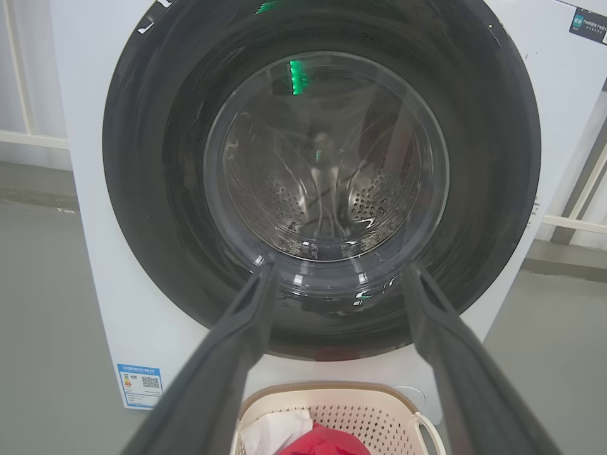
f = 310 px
depth from camera for the steel drum seen at x=313, y=202
Reply in plain English. I'd estimate 45.6 centimetres.
At what distance from the camera does pixel x=19, y=343 appear? Reply in plain English. That's 73.2 centimetres.
Nearer to camera: pixel x=270, y=157, or pixel x=532, y=153? Reply in plain English. Pretty sure it's pixel x=532, y=153.
